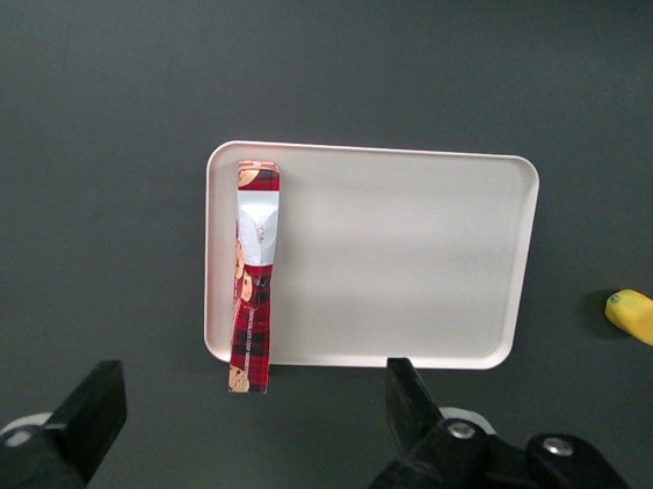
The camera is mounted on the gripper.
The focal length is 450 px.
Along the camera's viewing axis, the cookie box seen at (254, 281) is 42.7 centimeters out.
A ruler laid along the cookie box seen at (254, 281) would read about 22.8 centimeters.
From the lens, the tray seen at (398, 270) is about 51.2 centimeters away.
